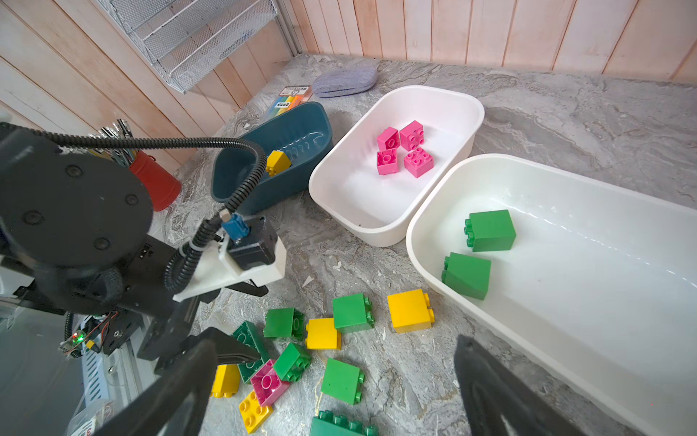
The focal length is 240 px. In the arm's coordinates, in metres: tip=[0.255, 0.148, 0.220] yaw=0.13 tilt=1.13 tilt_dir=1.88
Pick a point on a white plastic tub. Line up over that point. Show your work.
White plastic tub: at (528, 170)
Where the gripper would land: (399, 383)
Gap right in the image ≈ 0.175 m
Gap up in the image ≈ 0.171 m
Image right, in the arm's axes = (cos(yaw), sin(yaw)) = (cos(0.13), sin(0.13)) = (0.992, 0.130)
Image up, in the arm's axes = (-sin(yaw), cos(yaw)) = (-0.130, 0.992)
Move = gap right · image right + gap up · image up = 0.175 · (0.992, 0.130) + 0.171 · (-0.130, 0.992) = (0.151, 0.192) m
Target = tip + move = (0.255, 0.148) + (0.151, 0.192) = (0.406, 0.340) m
Distance to move = √(0.151² + 0.192²) = 0.244 m
Already lined up (within 0.02 m)? 0.244 ≥ 0.02, so no
